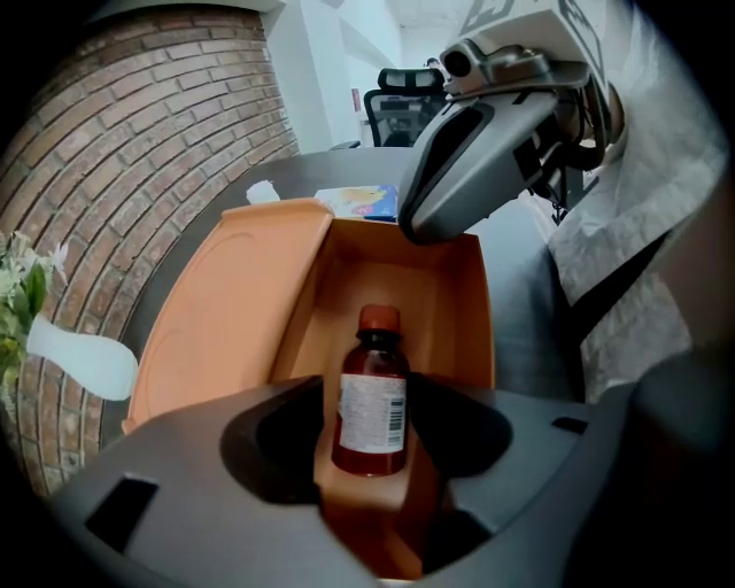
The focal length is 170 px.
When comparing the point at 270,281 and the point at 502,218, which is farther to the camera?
the point at 502,218

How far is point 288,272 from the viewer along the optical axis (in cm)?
10.5

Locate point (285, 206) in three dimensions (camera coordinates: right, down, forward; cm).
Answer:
(-7.4, -8.0, 13.6)

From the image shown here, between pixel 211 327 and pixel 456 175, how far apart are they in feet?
0.521

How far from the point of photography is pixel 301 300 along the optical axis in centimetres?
12.8

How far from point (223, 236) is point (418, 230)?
0.176m

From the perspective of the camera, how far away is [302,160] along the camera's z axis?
1.341 ft

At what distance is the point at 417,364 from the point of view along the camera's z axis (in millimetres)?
131

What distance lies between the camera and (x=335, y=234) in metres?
0.154

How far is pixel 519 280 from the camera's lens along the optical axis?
6.24 inches

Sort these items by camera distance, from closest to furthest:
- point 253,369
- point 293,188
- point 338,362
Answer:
1. point 253,369
2. point 338,362
3. point 293,188

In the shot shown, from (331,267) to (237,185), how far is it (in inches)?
20.46

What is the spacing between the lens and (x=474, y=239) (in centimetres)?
12.2

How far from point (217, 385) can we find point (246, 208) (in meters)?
0.162

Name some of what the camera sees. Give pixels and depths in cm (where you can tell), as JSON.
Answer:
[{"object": "open orange box", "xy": [396, 287], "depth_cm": 16.4}, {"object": "small brown bottle", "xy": [370, 397]}]

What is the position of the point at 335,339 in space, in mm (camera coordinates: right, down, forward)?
(-28, 37, 142)

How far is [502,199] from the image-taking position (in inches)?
2.37

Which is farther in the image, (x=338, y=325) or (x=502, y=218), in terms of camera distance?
(x=502, y=218)
